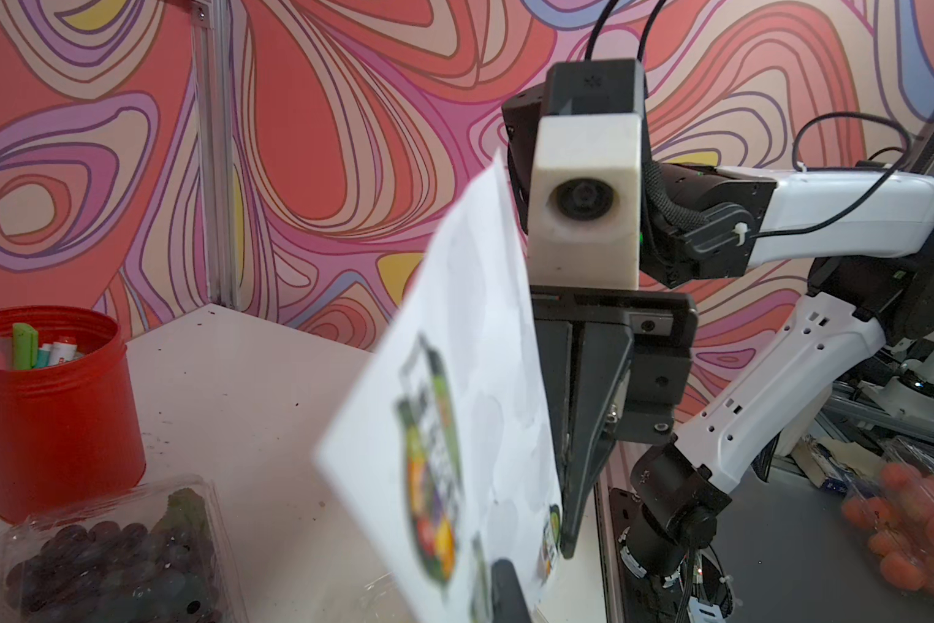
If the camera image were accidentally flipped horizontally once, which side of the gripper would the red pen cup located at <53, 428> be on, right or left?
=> right
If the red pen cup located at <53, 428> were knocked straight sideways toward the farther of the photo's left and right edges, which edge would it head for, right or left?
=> right
